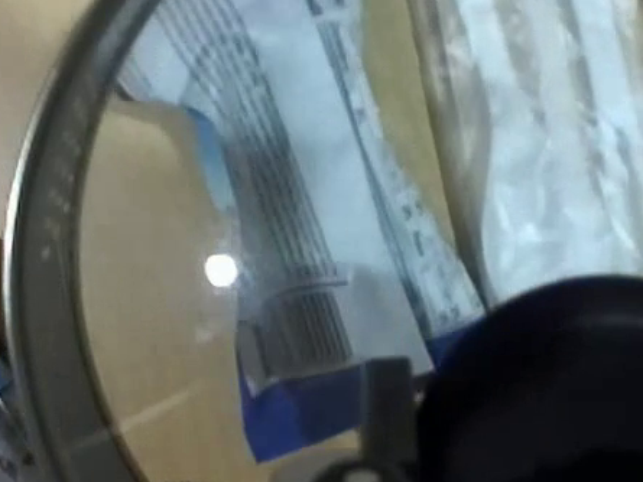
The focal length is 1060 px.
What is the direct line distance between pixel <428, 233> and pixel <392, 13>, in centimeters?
5.5 centimeters

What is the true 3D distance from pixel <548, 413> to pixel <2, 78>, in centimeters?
19.0 centimeters

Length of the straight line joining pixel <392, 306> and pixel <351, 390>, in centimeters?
2.5 centimeters

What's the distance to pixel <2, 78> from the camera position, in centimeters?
28.3 centimeters

